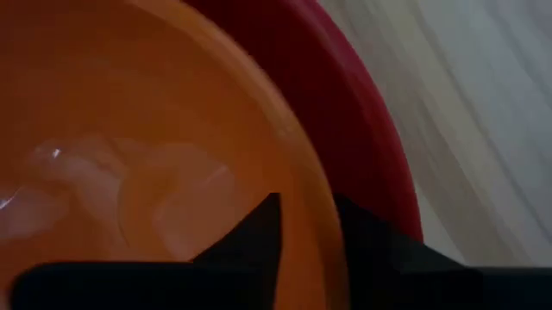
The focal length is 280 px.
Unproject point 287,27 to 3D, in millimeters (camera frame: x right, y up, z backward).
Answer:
(3, 41, -89)

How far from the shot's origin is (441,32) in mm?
174

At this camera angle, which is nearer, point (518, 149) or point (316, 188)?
point (316, 188)

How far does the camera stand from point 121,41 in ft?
0.363

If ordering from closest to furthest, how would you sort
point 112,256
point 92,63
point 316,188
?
point 316,188
point 92,63
point 112,256

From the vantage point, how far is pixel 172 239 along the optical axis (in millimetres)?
141

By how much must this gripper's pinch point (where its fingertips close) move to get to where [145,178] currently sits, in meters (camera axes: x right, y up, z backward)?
(-0.075, 0.008, -0.027)

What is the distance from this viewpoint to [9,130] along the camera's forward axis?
0.125 metres

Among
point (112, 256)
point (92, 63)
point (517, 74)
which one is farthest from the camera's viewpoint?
point (517, 74)

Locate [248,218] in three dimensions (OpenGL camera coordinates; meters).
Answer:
(-0.009, -0.018, -0.082)

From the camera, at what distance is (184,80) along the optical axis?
117mm

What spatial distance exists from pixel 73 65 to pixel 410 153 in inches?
7.37

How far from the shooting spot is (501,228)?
0.571 ft

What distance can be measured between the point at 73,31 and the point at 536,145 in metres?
0.249

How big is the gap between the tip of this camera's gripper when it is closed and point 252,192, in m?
0.028

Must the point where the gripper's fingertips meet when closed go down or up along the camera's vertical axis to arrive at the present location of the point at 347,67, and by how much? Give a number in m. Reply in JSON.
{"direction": "up", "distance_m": 0.044}

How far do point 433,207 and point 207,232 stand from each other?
141mm

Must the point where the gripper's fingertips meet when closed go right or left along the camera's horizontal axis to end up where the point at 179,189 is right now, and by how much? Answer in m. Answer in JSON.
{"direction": "left", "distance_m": 0.058}

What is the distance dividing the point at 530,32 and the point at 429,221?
5.08 inches

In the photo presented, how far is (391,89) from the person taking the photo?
180mm

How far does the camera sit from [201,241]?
0.455 feet

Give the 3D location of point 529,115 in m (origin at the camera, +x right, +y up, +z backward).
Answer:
(0.153, 0.025, -0.169)

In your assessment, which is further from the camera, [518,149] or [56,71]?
[518,149]

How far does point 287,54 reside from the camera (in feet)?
0.313

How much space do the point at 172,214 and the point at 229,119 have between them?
0.058m

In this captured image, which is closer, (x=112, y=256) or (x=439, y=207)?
(x=112, y=256)

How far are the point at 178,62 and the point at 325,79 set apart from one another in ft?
0.201
